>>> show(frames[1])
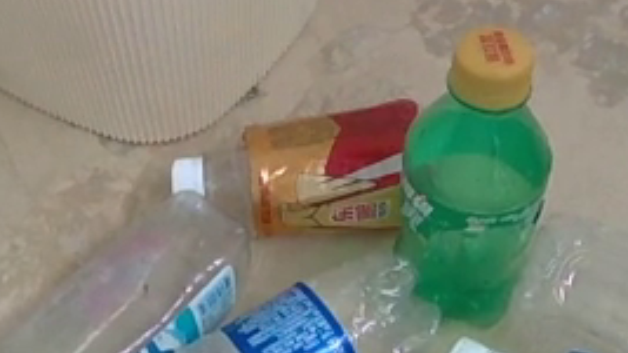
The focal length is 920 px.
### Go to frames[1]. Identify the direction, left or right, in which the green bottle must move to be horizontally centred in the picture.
Left.

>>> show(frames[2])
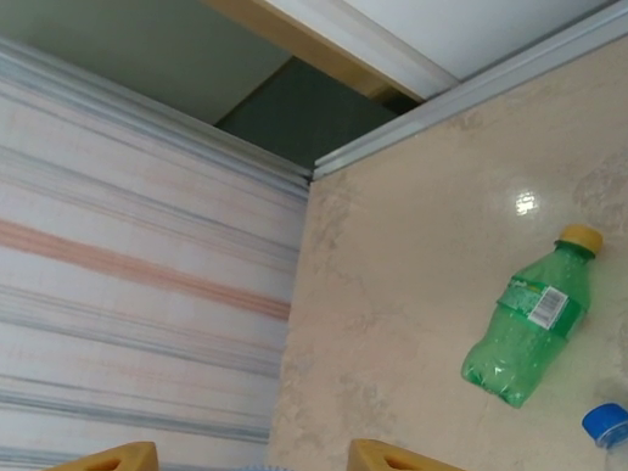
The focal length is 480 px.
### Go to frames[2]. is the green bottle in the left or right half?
Right.

